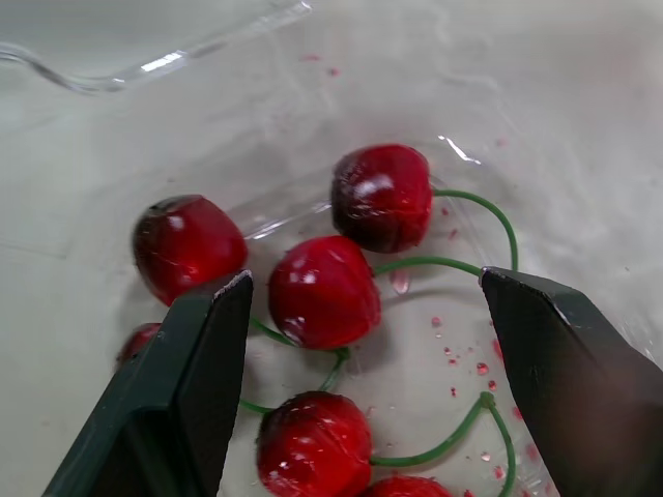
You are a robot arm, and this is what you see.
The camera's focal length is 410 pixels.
I want to know how far the spot at (334, 105) is from the camera.
5.4 inches
Order the spot at (618, 263) and the cherries at (320, 292) by distance to the camera: which is closest?
The cherries at (320, 292)
What's the range from the camera to the spot at (422, 389)?
4.6 inches
